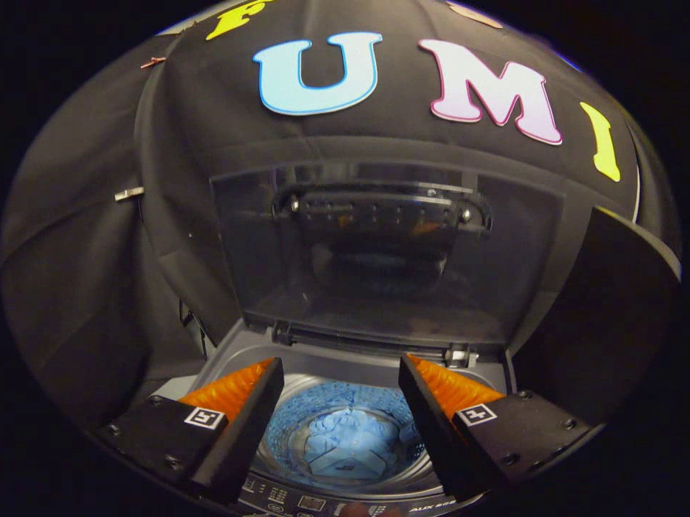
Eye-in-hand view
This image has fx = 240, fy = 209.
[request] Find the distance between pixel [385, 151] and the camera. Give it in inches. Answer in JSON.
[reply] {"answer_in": 17.0}
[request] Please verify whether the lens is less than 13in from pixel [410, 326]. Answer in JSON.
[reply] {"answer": true}
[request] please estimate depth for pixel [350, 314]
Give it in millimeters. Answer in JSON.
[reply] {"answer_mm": 250}
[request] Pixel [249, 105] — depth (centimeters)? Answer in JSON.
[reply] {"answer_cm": 41.6}
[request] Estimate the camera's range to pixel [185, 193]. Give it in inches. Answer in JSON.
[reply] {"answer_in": 22.3}
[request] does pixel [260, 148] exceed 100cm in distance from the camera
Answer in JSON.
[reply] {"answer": false}
